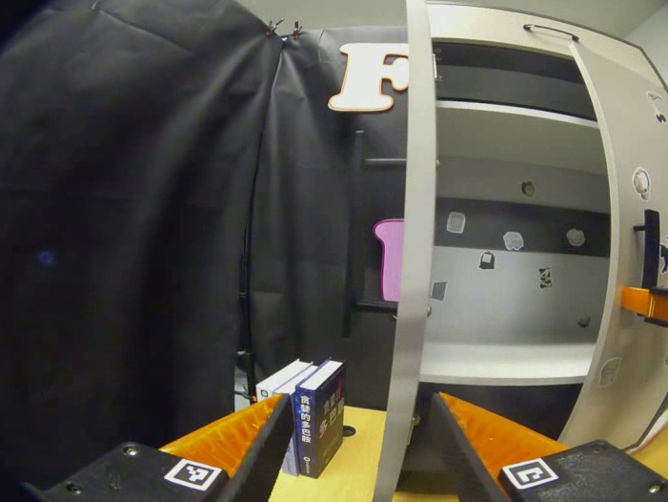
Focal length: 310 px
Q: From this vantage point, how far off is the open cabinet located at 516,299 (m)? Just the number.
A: 0.569
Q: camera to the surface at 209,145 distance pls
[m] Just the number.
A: 0.580
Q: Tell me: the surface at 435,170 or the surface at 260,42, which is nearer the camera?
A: surface at 435,170
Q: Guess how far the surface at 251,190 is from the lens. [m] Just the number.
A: 0.697
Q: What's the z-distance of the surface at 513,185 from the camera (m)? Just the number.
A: 0.576
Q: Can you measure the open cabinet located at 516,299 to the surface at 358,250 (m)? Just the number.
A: 0.385
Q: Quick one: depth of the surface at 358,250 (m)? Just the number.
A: 0.715
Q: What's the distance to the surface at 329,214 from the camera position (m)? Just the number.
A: 0.729
